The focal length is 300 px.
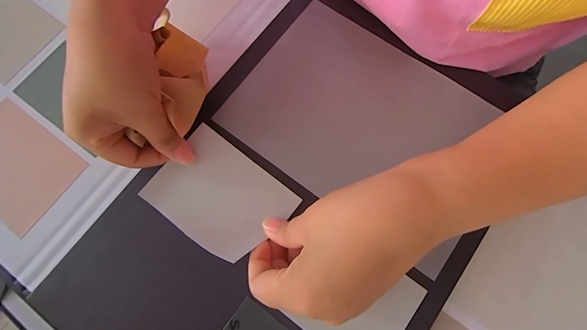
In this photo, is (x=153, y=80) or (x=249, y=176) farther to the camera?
(x=249, y=176)

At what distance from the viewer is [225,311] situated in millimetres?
230

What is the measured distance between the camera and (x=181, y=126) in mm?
232

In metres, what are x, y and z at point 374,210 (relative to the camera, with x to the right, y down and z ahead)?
(0.043, 0.024, 0.161)

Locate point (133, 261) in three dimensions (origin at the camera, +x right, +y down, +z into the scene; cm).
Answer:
(-12.8, 7.7, 23.9)

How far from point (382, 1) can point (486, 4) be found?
0.072 metres

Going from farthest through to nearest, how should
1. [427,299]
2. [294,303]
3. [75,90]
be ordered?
[427,299] > [75,90] > [294,303]

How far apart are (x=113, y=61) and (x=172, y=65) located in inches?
3.15

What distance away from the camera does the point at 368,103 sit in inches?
11.09

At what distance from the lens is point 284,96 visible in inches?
11.30

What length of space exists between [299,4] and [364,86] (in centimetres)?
10.5

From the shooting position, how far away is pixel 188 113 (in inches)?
9.17

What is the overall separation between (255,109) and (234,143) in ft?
0.130

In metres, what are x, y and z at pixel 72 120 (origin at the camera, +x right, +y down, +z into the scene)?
(-0.148, -0.030, 0.201)

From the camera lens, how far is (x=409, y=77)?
27.1 cm

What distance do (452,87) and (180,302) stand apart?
28.0 centimetres

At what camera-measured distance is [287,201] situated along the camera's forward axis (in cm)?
25.3

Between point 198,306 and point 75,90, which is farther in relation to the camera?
point 198,306

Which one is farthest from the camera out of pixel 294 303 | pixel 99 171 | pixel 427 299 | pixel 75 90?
pixel 99 171

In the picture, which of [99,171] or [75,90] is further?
[99,171]

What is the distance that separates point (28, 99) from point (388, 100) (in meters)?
0.347

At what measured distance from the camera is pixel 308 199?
0.819 feet

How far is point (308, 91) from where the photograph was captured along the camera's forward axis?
289 mm
